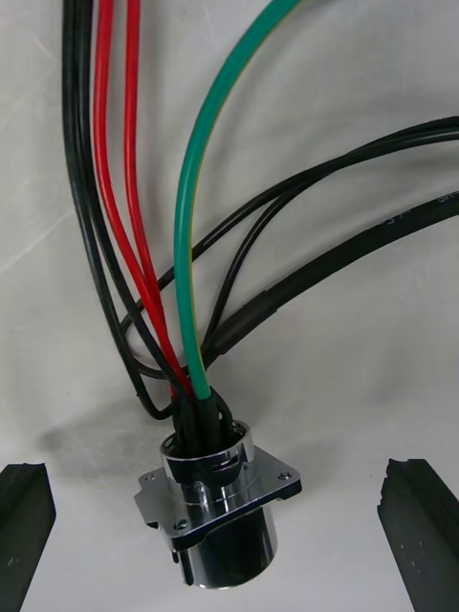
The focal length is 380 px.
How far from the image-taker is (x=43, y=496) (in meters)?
0.095

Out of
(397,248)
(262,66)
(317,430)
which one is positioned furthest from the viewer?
(317,430)

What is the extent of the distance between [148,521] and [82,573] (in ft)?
0.225

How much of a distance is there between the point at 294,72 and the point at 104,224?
0.044m

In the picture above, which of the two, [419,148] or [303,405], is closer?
[419,148]

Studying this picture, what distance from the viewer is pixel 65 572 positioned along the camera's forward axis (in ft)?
0.400

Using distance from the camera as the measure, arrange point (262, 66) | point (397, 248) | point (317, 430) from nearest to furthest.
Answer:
point (262, 66), point (397, 248), point (317, 430)

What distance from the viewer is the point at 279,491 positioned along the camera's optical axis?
8.0 cm

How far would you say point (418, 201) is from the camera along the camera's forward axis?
8.1 centimetres

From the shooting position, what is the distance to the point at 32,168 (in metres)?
0.069

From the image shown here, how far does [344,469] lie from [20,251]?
0.354ft

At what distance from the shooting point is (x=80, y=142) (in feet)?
0.213

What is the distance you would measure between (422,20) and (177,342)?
78mm

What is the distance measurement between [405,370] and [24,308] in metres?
0.096

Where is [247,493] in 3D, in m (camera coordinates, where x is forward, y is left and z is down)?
(0.080, -0.004, 0.041)

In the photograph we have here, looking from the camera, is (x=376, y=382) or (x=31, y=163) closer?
(x=31, y=163)

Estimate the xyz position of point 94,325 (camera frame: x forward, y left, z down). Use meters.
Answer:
(0.084, 0.030, 0.005)

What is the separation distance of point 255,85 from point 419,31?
3.0 centimetres

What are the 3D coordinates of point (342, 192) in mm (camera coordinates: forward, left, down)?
(77, -24, -23)

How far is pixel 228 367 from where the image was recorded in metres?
0.095

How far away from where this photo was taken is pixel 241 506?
0.078 m

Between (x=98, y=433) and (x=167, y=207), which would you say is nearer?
(x=167, y=207)

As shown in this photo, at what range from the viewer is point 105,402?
9.3 cm
